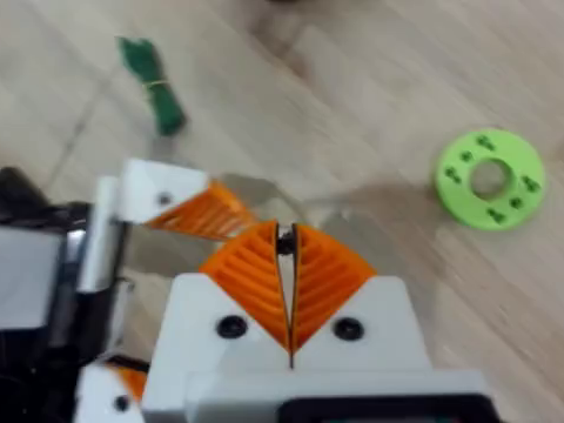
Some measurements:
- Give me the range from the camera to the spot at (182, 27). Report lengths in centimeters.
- 43.8 cm
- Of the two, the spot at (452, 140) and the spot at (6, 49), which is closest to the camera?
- the spot at (452, 140)
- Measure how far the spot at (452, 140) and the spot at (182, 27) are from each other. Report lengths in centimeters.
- 29.2 cm
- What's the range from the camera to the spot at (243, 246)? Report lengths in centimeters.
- 17.4 cm
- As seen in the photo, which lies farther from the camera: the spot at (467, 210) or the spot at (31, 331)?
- the spot at (467, 210)
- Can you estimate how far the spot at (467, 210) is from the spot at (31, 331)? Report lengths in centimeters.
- 34.8 cm
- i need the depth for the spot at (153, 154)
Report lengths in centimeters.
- 45.3 cm
